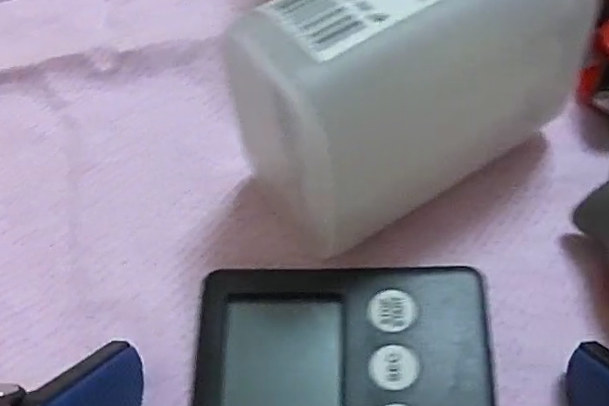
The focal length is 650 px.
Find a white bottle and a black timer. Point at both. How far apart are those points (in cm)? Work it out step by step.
White bottle: pixel (380, 81), depth ≈ 12.5 cm
Black timer: pixel (326, 374), depth ≈ 14.3 cm
Offset across the image ≈ 6.3 cm
Depth offset = 14.3 - 12.5 = 1.8 cm
Straight-line distance = sqrt(offset across the image^2 + depth offset^2) = sqrt(6.3^2 + 1.8^2) = 6.6 cm
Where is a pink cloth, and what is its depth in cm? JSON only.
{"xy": [5, 177], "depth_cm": 18.0}
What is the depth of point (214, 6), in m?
0.22
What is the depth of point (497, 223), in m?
0.17
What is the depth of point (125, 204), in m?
0.17
